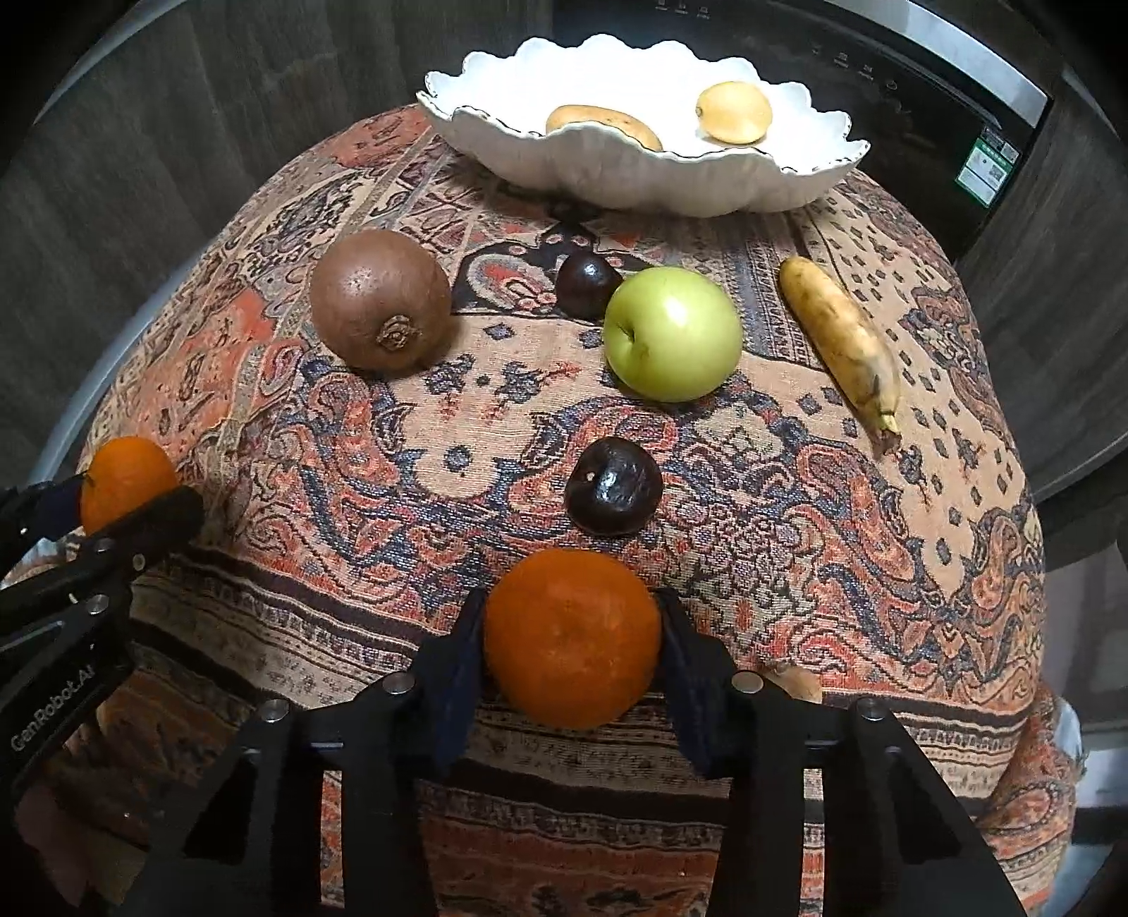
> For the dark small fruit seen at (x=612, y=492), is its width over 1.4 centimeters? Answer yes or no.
Yes.
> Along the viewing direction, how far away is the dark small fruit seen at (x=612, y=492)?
12.2 centimeters from the camera.
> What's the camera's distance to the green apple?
Maybe 12.6 centimeters.
